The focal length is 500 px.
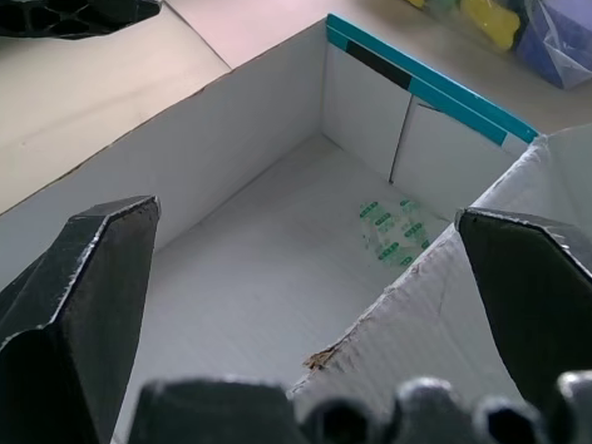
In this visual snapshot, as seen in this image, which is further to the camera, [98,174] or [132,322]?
[98,174]

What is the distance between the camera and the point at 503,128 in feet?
0.754

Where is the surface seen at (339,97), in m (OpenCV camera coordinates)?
(0.027, -0.077, 0.303)

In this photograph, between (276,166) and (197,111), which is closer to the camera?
(197,111)

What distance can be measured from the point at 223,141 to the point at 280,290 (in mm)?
89

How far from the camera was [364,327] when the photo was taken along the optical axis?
15.7 centimetres

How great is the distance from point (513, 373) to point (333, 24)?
22.6 cm

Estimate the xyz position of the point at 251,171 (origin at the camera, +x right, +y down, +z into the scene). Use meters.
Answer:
(-0.028, -0.033, 0.317)

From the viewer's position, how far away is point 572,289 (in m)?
0.071

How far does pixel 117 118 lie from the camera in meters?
0.346

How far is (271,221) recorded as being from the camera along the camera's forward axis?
0.304 meters

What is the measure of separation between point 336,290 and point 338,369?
0.125m

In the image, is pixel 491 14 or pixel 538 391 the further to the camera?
pixel 491 14

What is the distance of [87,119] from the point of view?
34.3 cm

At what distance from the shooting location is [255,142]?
30.1 cm

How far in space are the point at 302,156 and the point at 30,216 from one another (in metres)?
0.177

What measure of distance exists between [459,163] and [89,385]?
0.770ft

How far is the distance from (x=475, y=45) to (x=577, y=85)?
8.2 centimetres

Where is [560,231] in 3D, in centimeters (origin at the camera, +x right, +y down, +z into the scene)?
(4.0, 0.1, 7.7)

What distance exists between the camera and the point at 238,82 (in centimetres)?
25.9

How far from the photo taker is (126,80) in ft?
1.217

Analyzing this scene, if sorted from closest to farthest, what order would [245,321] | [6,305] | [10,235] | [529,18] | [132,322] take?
[6,305]
[132,322]
[10,235]
[245,321]
[529,18]

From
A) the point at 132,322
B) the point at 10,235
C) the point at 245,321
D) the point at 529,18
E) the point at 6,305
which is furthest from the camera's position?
the point at 529,18
